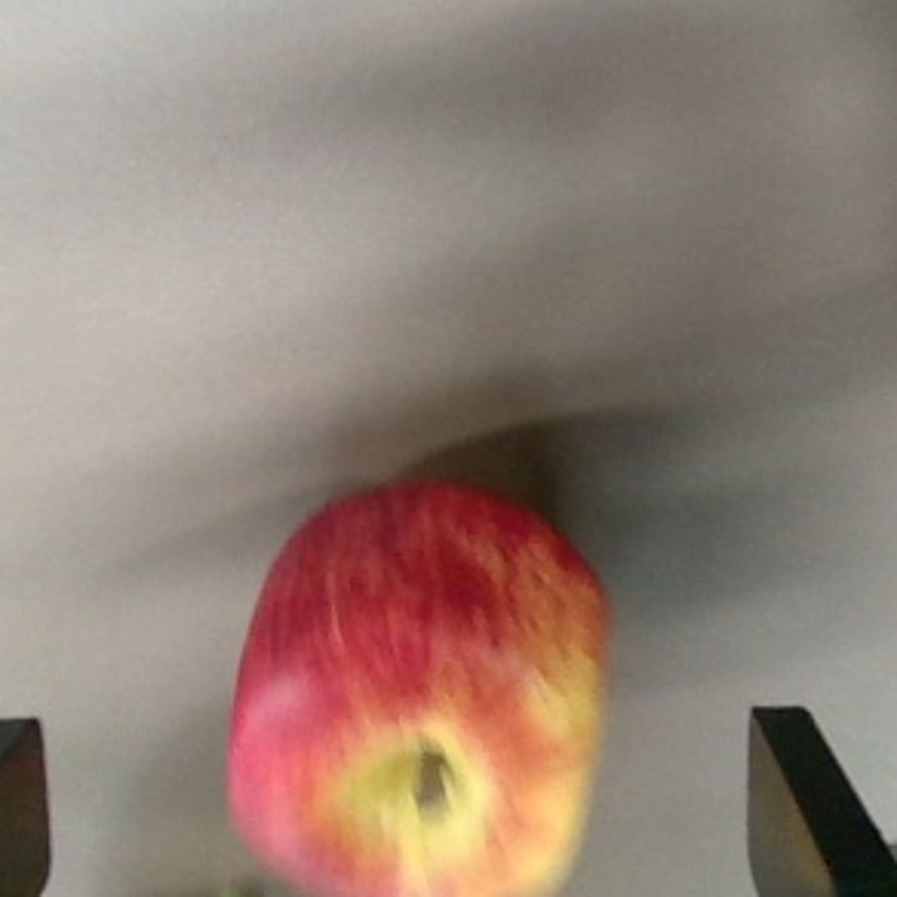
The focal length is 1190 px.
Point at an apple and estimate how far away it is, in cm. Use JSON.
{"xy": [425, 643], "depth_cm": 19.0}
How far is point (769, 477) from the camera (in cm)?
24.1
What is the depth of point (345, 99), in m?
0.214
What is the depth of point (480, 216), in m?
0.221
